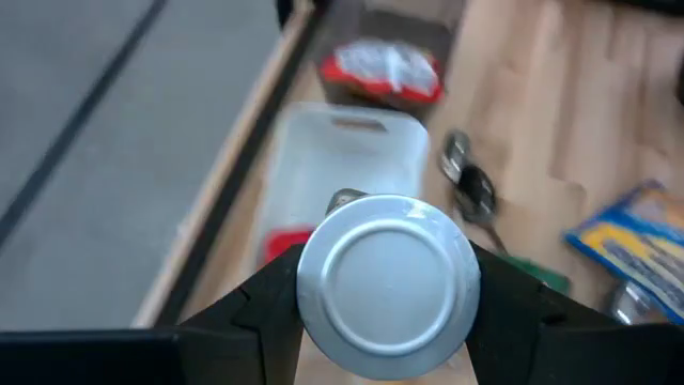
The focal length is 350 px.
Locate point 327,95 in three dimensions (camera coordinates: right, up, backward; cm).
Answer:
(-1.9, 10.7, -36.9)

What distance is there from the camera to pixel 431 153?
0.401m

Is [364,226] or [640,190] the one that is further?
[640,190]

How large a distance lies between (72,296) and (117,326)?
20.9 cm

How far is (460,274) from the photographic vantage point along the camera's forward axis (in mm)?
82

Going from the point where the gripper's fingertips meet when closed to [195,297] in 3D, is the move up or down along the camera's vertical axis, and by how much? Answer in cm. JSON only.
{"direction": "down", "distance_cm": 8.5}

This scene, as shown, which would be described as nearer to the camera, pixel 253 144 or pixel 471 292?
pixel 471 292

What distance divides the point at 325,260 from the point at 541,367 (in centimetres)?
4.8

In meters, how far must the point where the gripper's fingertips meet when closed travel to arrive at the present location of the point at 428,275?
0.030

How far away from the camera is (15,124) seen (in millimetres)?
1449

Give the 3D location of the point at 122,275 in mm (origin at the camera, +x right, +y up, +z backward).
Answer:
(-796, -283, -1226)

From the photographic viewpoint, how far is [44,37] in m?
1.590

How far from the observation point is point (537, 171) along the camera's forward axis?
39.1 centimetres

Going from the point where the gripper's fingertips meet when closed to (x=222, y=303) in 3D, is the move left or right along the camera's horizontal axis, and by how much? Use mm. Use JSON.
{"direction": "left", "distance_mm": 34}

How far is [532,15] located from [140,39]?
169.3 centimetres

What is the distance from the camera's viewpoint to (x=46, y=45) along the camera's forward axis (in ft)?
5.172

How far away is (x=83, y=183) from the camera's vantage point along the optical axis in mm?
1353

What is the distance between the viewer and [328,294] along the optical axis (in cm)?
8.2

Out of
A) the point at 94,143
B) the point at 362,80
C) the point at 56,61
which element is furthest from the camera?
the point at 56,61

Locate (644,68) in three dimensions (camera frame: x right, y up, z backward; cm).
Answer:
(38.1, 16.1, -43.5)

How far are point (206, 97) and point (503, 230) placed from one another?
138.9 centimetres

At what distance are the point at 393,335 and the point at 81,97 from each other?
1.873 meters

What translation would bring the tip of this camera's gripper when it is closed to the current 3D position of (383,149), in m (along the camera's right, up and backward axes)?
(0.033, 0.072, -0.280)

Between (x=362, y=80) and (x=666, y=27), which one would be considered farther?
(x=666, y=27)

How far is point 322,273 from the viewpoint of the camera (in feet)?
0.271

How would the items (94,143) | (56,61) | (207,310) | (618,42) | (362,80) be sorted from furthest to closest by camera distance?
(56,61) → (94,143) → (618,42) → (362,80) → (207,310)

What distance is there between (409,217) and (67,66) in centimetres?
201.1
